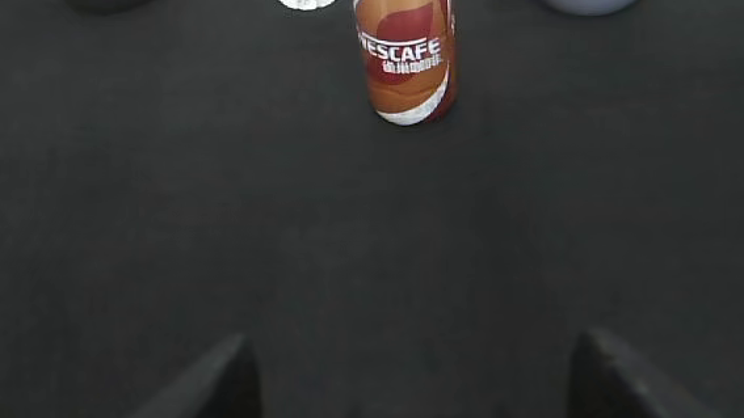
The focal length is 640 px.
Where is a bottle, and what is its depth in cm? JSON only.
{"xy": [406, 41], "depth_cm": 31.4}
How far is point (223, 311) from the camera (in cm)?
30.2
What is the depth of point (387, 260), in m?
0.310
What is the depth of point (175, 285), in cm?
31.6
